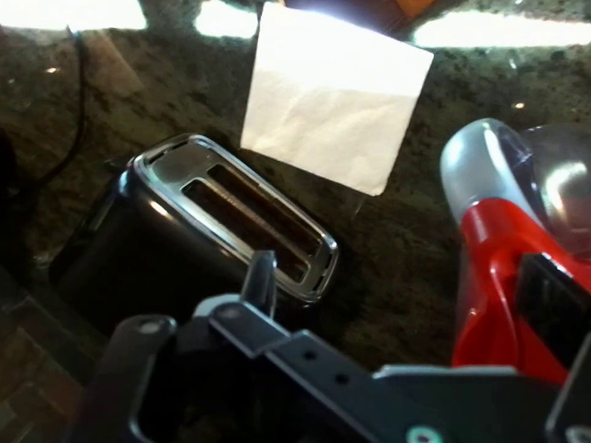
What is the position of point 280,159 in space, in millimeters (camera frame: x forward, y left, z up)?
(490, 16, 68)

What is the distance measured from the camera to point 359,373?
0.087m

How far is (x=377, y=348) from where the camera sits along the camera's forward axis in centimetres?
58.9

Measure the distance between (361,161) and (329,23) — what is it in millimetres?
136

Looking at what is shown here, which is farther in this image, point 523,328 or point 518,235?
point 518,235

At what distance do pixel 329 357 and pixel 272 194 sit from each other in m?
0.404

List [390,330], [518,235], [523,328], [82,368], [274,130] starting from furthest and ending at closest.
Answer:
[82,368] → [390,330] → [274,130] → [518,235] → [523,328]

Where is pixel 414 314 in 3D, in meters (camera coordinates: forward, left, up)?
(0.542, -0.144, -0.112)

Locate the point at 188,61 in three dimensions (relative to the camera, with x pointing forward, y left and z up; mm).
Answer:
(474, 111, 167)

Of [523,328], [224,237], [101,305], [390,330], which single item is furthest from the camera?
[390,330]

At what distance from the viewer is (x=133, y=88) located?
511 millimetres

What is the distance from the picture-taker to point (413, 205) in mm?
472

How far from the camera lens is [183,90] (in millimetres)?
492

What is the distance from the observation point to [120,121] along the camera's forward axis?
21.24 inches

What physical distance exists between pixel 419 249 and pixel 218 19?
0.316 meters

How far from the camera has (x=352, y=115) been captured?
44.4cm

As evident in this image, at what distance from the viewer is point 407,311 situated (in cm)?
54.3

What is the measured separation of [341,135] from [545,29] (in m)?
0.195

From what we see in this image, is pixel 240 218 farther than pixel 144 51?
No

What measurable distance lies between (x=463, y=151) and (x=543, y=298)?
4.74 inches

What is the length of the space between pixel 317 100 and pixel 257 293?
1.149ft

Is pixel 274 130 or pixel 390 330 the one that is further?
pixel 390 330

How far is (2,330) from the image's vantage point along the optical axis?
2.389ft
